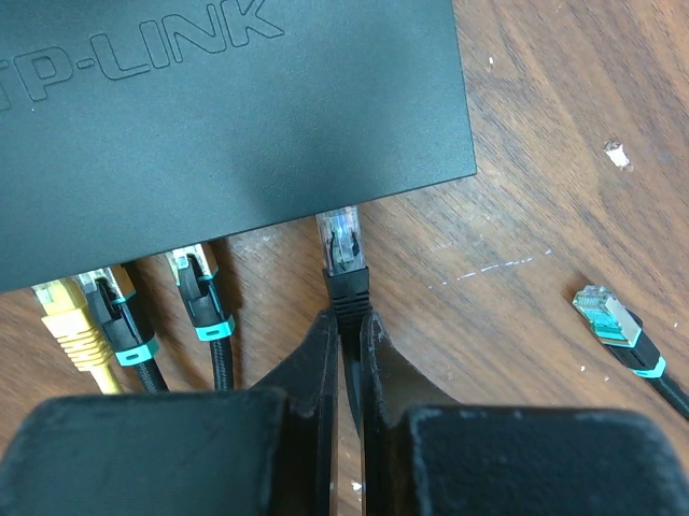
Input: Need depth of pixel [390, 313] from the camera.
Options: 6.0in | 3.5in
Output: 6.0in
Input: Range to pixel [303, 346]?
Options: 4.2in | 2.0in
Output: 4.2in
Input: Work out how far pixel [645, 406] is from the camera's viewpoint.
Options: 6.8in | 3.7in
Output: 6.8in
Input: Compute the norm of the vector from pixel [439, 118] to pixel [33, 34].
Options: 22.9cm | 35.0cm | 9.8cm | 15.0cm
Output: 9.8cm
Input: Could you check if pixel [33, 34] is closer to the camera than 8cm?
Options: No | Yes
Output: No
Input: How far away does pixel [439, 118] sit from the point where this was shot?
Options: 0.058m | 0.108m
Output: 0.108m
